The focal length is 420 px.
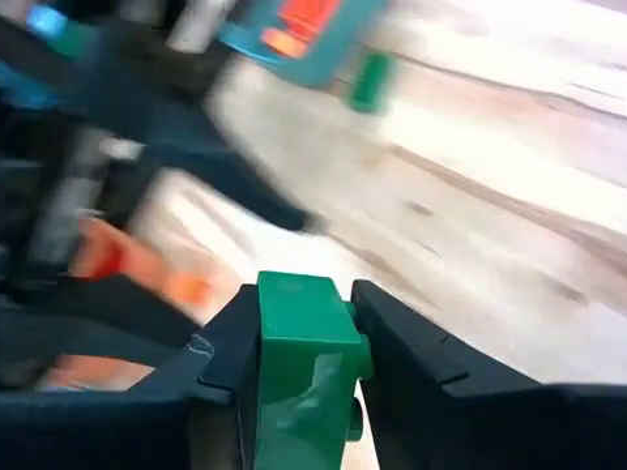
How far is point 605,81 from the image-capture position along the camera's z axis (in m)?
0.383

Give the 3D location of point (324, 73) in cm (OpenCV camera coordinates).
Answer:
(1.2, -19.3, 50.8)

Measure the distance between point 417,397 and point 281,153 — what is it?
48.4 cm

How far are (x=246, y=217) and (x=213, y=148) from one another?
41.3 cm

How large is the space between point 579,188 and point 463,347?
36.0 cm

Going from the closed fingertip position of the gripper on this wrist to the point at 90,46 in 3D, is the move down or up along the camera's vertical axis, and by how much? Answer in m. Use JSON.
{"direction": "up", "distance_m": 0.067}

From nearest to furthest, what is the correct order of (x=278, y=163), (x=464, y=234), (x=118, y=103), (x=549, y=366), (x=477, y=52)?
(x=118, y=103) < (x=549, y=366) < (x=464, y=234) < (x=477, y=52) < (x=278, y=163)

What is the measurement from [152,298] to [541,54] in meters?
0.421

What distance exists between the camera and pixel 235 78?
612 mm

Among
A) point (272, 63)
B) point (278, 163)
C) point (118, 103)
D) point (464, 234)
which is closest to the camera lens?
point (118, 103)

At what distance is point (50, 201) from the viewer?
14.0 cm

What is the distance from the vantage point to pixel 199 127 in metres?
0.129

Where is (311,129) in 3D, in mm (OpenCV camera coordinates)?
(-4, -129, 520)

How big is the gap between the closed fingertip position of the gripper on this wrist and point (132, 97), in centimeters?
7.6

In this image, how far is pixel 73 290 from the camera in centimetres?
15.0

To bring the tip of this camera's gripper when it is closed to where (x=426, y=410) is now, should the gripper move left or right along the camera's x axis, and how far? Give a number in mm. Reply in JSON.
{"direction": "right", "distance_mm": 17}

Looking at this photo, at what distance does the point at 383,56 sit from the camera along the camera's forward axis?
473 mm

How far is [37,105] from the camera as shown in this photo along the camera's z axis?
126 millimetres

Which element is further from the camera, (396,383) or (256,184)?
(256,184)

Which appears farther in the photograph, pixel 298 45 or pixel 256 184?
pixel 298 45

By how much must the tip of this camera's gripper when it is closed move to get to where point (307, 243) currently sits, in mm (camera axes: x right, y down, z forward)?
(-8, -8, 370)

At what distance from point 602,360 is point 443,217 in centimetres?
16.6

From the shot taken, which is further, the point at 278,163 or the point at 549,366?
the point at 278,163

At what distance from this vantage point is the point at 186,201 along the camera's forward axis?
594 mm

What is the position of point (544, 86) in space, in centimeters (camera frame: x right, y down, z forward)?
(21.0, -13.6, 40.5)

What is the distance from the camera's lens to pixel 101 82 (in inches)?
4.33

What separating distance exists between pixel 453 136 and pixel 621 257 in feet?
0.572
